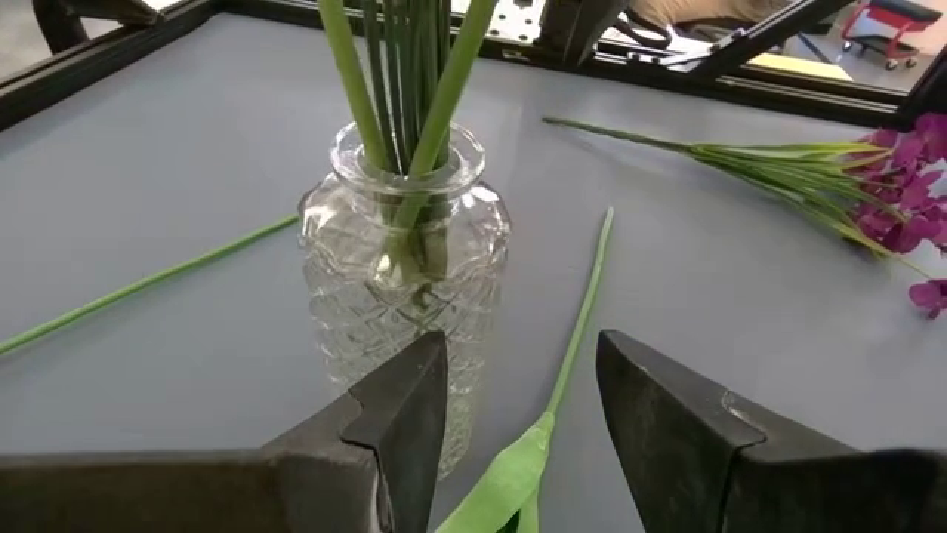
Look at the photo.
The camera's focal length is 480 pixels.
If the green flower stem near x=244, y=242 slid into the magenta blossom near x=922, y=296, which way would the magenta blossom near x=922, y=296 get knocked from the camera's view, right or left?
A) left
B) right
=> B) right
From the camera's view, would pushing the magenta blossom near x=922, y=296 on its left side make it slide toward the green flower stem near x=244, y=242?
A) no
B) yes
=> A) no
